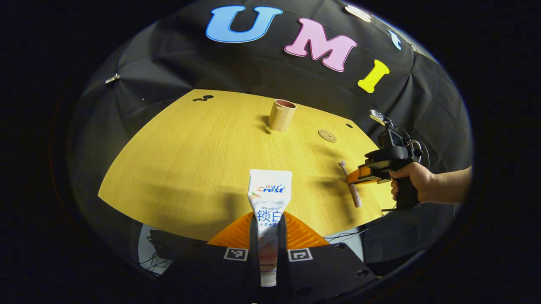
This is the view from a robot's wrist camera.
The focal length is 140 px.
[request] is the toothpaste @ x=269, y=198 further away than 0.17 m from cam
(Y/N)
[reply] N
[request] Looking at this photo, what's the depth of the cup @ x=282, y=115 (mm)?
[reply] About 412 mm.
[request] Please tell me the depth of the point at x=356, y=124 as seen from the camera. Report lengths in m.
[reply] It's about 0.834 m away.
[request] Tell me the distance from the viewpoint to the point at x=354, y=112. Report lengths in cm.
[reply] Somewhere near 75.7 cm.
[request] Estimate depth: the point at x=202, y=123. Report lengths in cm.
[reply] Around 38.5 cm.
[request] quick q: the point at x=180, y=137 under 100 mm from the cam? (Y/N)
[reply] N
